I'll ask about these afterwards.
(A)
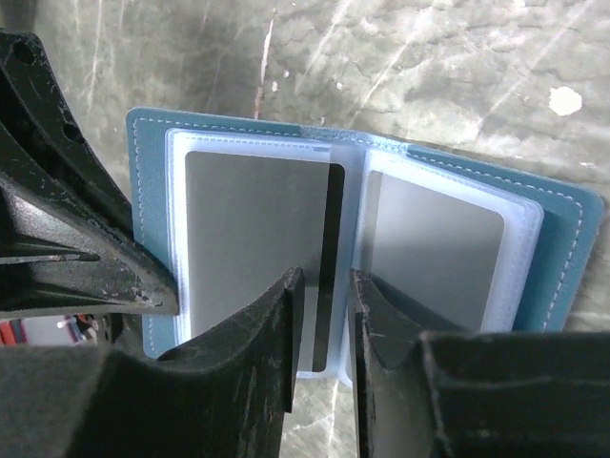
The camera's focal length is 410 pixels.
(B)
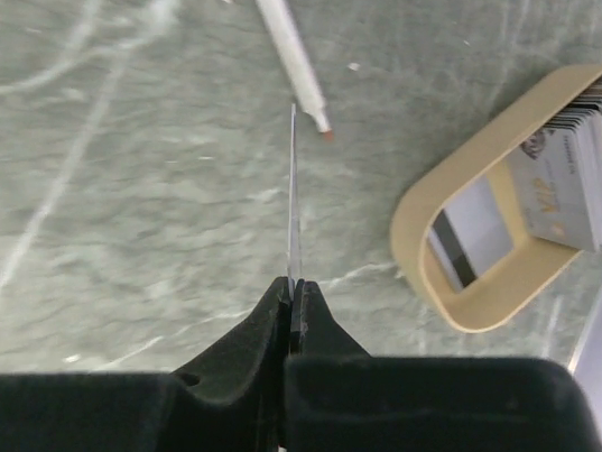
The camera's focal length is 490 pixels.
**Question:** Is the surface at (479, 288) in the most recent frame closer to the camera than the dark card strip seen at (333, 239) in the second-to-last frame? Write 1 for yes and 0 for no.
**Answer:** 0

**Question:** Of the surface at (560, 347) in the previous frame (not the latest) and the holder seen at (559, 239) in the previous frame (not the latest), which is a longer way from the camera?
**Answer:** holder seen at (559, 239) in the previous frame (not the latest)

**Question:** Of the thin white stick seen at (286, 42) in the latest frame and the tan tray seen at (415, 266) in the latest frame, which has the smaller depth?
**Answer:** thin white stick

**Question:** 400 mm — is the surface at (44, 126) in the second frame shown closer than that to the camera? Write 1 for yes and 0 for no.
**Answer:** 1

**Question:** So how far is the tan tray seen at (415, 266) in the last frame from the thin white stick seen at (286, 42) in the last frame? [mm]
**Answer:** 144

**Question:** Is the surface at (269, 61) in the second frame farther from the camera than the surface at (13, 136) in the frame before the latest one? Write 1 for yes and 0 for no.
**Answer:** 1

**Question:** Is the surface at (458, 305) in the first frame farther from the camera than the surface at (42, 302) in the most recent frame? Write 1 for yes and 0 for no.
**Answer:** 0

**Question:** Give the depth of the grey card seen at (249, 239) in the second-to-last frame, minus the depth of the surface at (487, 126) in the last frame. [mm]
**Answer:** -146

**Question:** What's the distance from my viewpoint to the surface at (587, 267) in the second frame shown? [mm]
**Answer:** 382

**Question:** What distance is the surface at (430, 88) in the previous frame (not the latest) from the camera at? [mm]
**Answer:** 124

